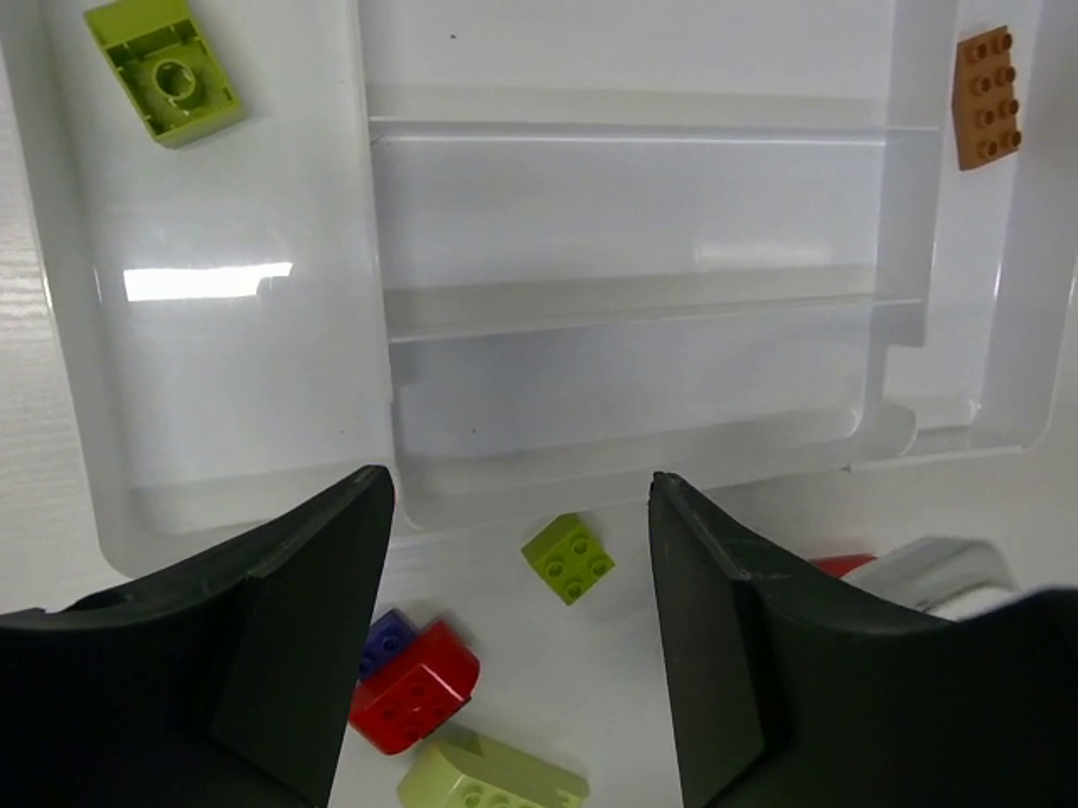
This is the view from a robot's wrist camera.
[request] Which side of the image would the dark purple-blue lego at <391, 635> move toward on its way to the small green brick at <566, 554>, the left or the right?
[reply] right
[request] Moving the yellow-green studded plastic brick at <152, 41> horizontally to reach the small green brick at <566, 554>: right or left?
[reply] right
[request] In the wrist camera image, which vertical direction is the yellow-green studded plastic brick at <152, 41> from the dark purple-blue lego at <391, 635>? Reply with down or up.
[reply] up
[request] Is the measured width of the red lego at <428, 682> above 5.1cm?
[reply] Nope.
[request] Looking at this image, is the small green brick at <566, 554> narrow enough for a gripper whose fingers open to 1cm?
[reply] Nope.
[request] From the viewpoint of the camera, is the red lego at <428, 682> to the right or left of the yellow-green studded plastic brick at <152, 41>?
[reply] right
